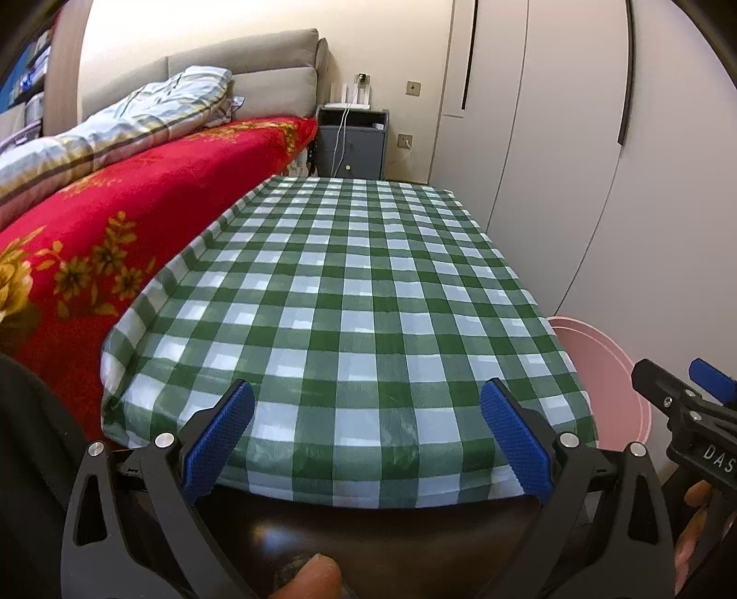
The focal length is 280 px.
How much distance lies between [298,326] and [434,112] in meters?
1.66

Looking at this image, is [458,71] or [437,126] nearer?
[458,71]

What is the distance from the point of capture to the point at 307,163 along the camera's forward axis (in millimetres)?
1098

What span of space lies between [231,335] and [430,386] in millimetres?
187

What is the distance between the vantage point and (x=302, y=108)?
108.5 cm

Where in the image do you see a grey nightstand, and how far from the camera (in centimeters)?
[352,143], 119.2 centimeters

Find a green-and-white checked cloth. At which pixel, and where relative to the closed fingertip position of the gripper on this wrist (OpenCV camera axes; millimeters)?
(349, 295), offset (-21, -41, 184)

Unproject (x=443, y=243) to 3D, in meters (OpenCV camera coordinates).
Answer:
(0.122, -0.093, 0.445)

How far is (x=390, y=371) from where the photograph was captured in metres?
0.23

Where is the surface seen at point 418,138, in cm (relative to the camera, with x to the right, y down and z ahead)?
(30.2, -97.1, 149.3)

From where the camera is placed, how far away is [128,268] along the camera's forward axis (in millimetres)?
221

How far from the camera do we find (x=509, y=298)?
13.38 inches

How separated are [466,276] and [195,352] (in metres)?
0.34

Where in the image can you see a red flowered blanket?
[106, 226]

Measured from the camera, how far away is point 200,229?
362 mm

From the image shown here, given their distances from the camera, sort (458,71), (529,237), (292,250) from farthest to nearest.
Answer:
(458,71)
(529,237)
(292,250)

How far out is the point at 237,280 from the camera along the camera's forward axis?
0.32m

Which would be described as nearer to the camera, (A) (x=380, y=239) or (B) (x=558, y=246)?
(A) (x=380, y=239)

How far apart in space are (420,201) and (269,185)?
35.9 centimetres

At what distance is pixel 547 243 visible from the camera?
0.56 meters
